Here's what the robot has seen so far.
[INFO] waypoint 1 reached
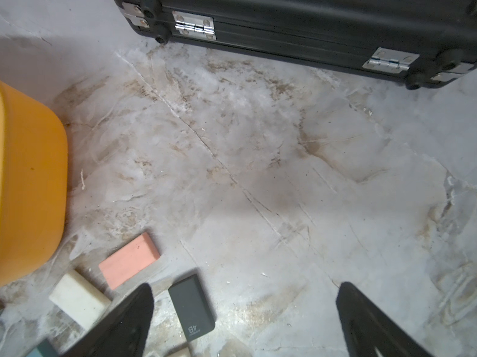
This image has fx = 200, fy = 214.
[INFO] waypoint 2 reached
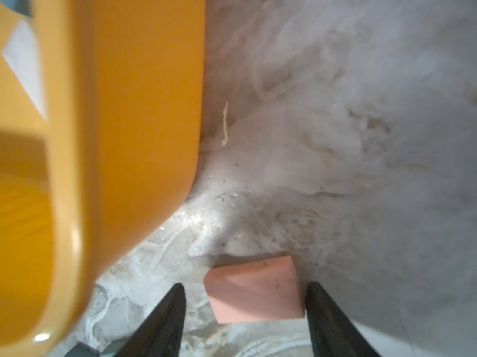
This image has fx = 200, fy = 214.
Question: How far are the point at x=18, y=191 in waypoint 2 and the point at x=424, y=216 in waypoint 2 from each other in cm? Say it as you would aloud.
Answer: twenty-two centimetres

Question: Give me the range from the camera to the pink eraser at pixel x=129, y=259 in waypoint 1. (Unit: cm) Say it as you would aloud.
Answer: eighteen centimetres

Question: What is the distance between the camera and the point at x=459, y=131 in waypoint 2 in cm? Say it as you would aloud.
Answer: seven centimetres

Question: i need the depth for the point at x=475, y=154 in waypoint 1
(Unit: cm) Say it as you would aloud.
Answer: eighteen centimetres

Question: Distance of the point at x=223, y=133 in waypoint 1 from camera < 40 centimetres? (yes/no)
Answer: yes

